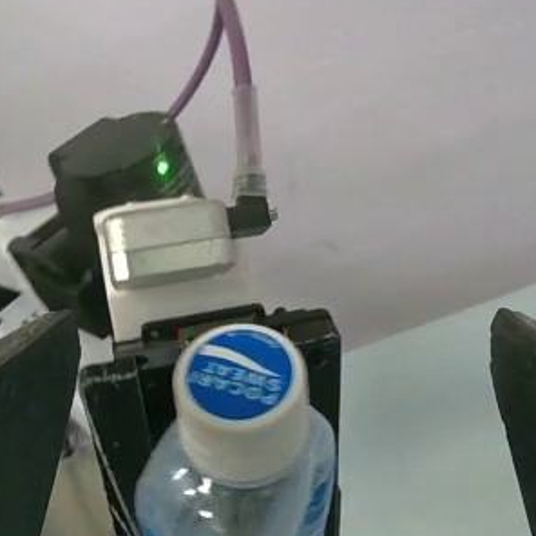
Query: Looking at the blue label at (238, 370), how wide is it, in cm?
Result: The breadth of the blue label at (238, 370) is about 2.6 cm.
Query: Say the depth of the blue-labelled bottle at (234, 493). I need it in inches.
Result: The blue-labelled bottle at (234, 493) has a depth from the camera of 7.2 in.
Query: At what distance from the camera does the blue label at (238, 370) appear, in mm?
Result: In camera coordinates, the blue label at (238, 370) has a depth of 177 mm.
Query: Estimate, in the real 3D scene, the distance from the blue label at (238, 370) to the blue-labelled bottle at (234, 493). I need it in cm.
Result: The direct distance between the blue label at (238, 370) and the blue-labelled bottle at (234, 493) works out to 3.3 cm.
